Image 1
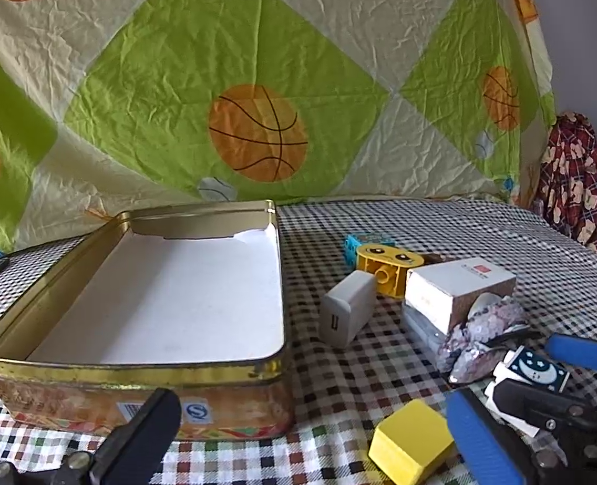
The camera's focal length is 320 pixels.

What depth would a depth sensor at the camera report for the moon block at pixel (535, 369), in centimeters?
Maybe 13.0 cm.

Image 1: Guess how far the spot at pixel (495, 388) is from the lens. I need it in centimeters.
It's 12.2 cm away.

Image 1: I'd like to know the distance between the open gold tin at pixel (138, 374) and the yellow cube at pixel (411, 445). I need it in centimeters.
About 11.5 cm, straight-line.

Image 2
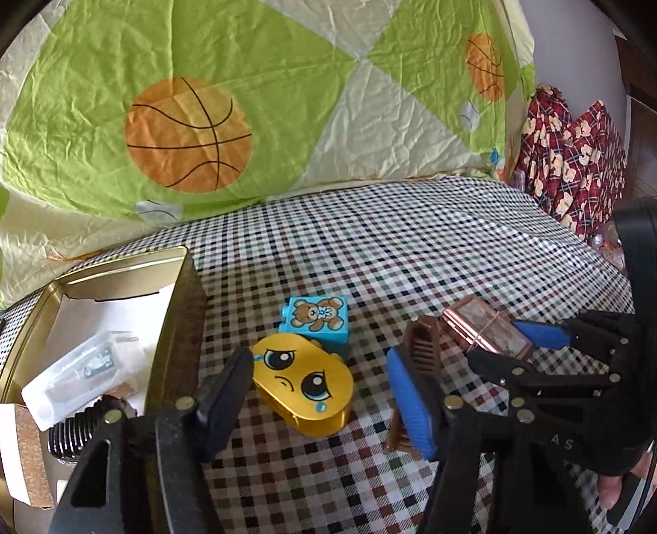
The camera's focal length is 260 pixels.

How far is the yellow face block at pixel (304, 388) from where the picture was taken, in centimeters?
11.8 cm, roughly.

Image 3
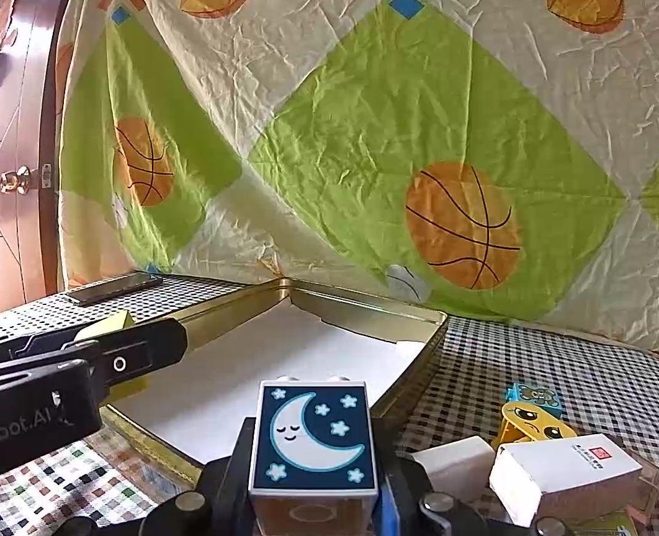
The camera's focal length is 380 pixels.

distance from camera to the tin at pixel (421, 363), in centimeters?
Depth: 26.4 cm.

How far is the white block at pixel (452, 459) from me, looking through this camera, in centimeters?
It's 16.3 cm away.

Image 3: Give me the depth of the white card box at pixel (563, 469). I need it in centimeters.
Maybe 13.3 cm.

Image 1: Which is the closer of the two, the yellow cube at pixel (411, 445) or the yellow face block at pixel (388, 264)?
The yellow cube.

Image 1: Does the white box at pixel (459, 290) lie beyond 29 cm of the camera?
No

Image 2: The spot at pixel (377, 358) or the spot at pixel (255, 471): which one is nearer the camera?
The nearer one is the spot at pixel (255, 471).

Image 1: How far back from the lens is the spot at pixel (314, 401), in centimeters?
It's 15.7 cm away.

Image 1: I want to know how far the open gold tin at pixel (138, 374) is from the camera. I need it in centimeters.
It's roughly 11.0 cm from the lens.

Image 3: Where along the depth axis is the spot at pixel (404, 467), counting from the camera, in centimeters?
8.7 cm from the camera.

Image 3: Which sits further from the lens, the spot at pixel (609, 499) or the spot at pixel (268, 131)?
The spot at pixel (268, 131), by depth.

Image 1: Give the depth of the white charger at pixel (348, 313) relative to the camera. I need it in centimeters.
The camera is 19.0 cm from the white charger at pixel (348, 313).

